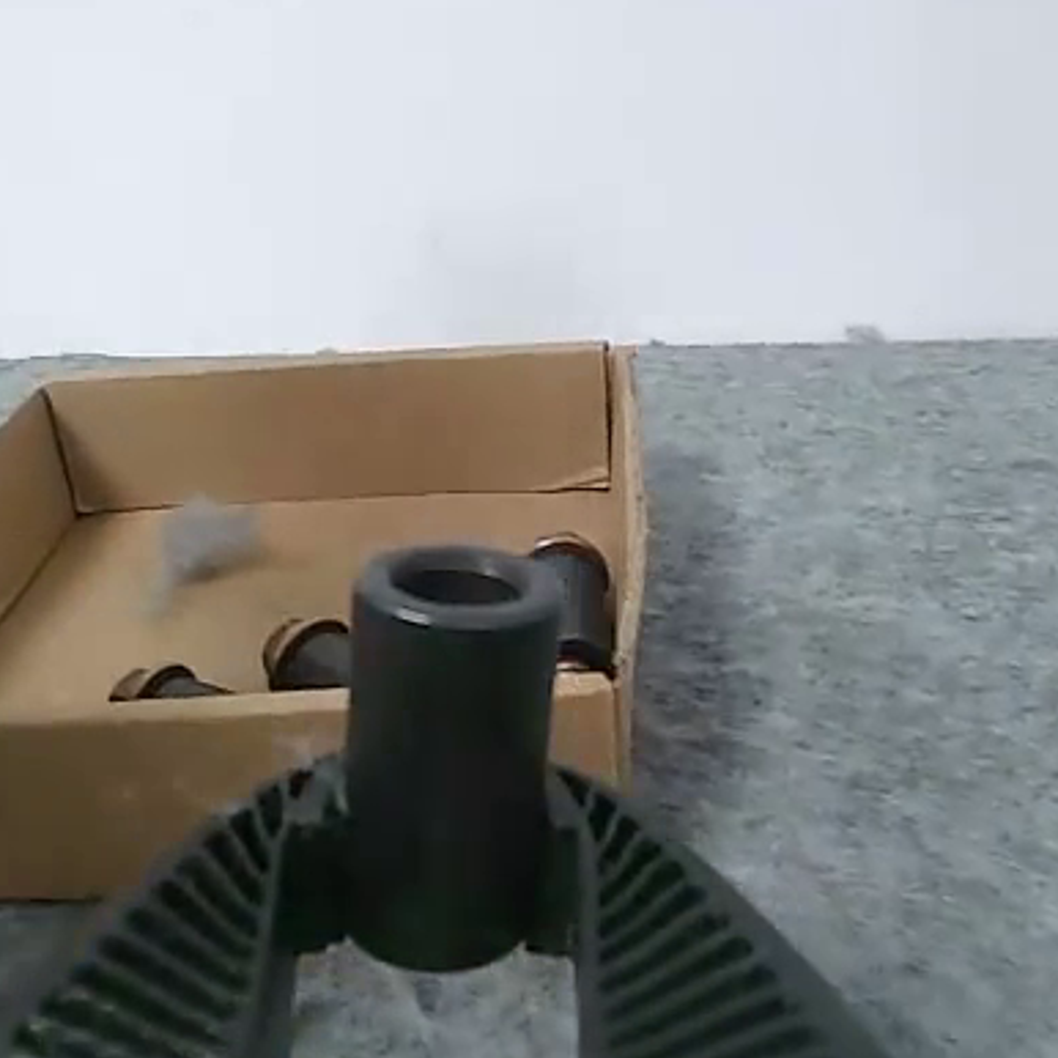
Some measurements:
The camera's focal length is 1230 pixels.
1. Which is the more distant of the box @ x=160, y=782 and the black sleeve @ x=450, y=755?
The box.
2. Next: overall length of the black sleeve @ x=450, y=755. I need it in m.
Approximately 0.039m.
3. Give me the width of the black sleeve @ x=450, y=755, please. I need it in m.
Approximately 0.018m.
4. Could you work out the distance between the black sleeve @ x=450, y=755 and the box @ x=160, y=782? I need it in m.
Approximately 0.115m.
